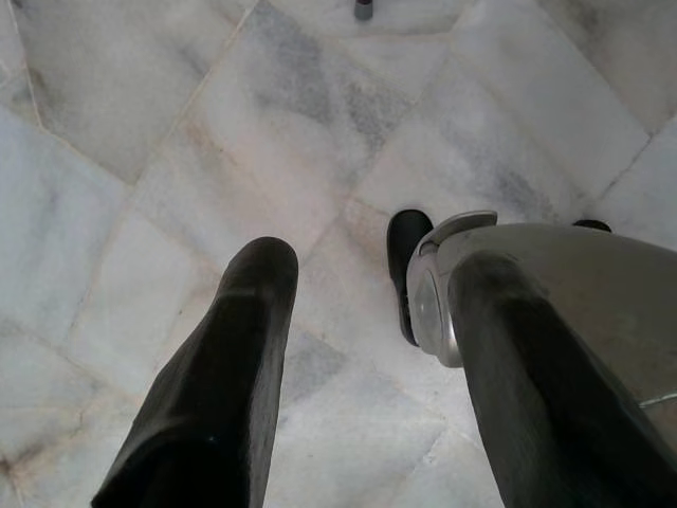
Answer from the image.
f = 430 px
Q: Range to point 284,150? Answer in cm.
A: Roughly 62.2 centimeters
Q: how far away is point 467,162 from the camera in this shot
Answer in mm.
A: Roughly 608 millimeters
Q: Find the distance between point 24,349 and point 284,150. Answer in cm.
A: Roughly 51.8 centimeters
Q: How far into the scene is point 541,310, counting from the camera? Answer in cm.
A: Roughly 7.0 centimeters
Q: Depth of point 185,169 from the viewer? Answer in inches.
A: Roughly 24.9 inches
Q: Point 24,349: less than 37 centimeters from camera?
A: No
